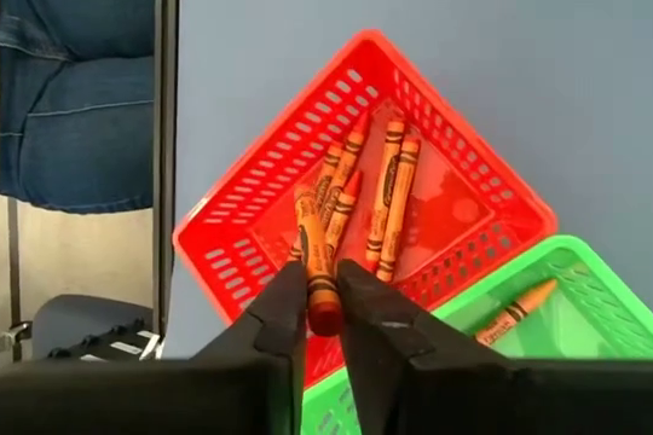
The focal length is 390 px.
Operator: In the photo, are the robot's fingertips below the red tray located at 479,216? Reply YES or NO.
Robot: YES.
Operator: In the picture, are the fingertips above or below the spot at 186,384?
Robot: Above.
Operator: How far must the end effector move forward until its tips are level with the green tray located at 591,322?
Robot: 5.7 centimeters.
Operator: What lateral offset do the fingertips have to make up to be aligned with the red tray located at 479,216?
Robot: Right by 9.1 centimeters.
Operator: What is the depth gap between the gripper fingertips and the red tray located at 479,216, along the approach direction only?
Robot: 9.3 centimeters.
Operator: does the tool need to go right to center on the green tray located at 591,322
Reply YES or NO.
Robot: YES.
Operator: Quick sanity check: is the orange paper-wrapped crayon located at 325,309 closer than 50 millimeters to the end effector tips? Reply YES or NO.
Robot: YES.
